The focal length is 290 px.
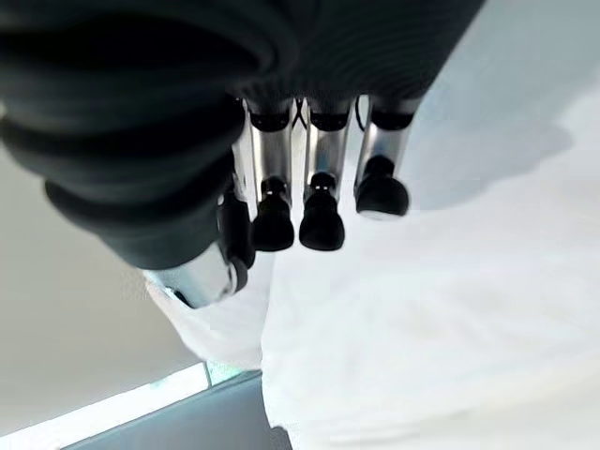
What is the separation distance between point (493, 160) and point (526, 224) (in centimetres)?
4.4

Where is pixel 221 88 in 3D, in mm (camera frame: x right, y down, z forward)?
(-12, -29, 56)

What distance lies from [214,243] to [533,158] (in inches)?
7.03

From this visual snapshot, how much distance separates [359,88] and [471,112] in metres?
0.13

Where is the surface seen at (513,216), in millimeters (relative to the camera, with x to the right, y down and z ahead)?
(138, -14, 180)

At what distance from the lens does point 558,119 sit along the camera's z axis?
0.15m

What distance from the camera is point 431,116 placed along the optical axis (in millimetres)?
178

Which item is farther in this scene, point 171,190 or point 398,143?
point 398,143

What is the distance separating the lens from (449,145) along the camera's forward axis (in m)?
0.18

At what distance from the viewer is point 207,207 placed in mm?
70

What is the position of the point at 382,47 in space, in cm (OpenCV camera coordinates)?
(2.0, -4.0, 6.2)

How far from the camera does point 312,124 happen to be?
0.12 m

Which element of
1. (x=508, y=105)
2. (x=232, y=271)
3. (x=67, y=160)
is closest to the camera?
(x=67, y=160)

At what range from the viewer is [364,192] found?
119 millimetres

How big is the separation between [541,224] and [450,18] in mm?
169

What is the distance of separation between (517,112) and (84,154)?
195 mm

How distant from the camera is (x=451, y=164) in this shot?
0.610 ft

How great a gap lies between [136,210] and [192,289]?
0.04 meters

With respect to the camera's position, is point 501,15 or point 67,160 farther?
point 501,15

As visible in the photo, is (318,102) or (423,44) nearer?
(423,44)

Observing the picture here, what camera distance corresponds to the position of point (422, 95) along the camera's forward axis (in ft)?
0.29

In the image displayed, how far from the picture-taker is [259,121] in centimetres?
11.3

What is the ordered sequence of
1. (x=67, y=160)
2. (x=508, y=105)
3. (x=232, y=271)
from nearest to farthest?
(x=67, y=160)
(x=232, y=271)
(x=508, y=105)
